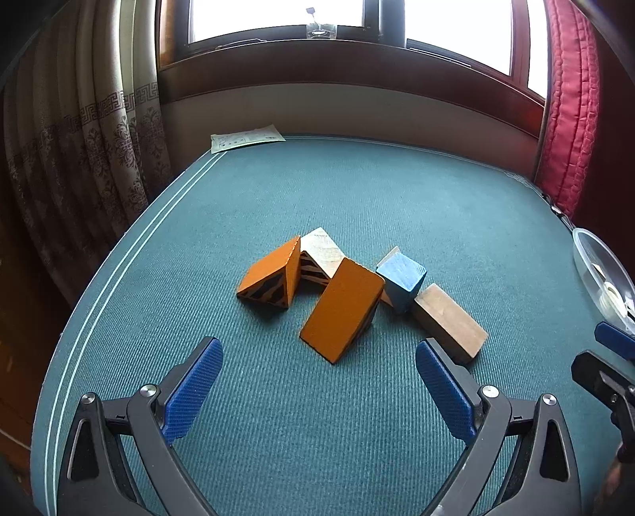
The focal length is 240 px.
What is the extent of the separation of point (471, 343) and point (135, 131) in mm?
755

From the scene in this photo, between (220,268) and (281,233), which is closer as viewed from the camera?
(220,268)

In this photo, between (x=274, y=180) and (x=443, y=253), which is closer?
(x=443, y=253)

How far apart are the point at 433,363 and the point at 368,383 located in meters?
0.054

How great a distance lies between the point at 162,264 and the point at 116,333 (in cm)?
7.9

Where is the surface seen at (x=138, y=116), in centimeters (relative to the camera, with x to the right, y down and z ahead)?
(-46.2, -39.2, 40.9)

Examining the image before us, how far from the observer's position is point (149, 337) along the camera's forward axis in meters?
0.143

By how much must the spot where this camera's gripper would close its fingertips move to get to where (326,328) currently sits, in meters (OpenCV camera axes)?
(0.006, 0.002, 0.014)

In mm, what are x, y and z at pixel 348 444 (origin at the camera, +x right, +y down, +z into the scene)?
(16, 94, 106)

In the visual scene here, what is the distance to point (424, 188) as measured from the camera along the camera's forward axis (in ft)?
1.027

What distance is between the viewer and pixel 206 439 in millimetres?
101

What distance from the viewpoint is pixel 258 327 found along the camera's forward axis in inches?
6.20

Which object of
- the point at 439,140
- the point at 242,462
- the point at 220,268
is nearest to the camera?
the point at 242,462

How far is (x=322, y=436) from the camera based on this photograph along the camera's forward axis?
0.359 ft

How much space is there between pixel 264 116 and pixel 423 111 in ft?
1.236

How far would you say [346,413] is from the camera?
0.119 metres

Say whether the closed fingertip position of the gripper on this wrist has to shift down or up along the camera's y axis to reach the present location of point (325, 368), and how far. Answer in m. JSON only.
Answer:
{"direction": "down", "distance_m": 0.026}

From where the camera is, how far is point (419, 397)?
124 millimetres

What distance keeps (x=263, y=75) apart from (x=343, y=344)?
581 mm

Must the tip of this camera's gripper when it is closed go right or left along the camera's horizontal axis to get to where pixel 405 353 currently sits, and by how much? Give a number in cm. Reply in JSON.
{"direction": "right", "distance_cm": 5.8}

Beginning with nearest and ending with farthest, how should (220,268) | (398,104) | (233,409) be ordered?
(233,409)
(220,268)
(398,104)

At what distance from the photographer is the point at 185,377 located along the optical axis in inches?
2.97

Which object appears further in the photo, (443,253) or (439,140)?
(439,140)

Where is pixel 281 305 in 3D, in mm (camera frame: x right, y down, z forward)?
(-25, 25, 167)

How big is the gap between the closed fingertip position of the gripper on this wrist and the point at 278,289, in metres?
0.041

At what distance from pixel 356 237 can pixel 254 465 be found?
0.200 meters

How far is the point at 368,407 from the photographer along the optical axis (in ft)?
0.398
